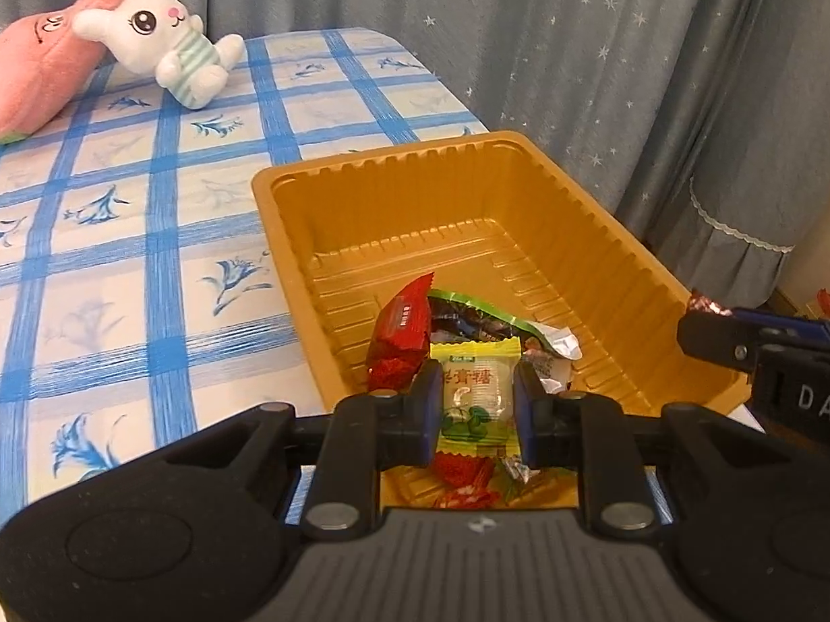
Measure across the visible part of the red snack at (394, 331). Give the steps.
Actual size ≈ 2.8 cm
Edges: (373, 330), (429, 333)
Size in the image = √((429 - 373)² + (333 - 330)²) = 56 px
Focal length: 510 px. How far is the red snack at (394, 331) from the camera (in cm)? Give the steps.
Depth = focal length · actual size / size in the image = 510 · 2.8 / 56 = 25.5 cm
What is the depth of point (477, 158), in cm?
37.6
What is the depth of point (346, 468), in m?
0.072
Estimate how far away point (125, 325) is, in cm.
26.2
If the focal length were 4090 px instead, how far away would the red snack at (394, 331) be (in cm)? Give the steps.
Depth = focal length · actual size / size in the image = 4090 · 2.8 / 56 = 204.5 cm
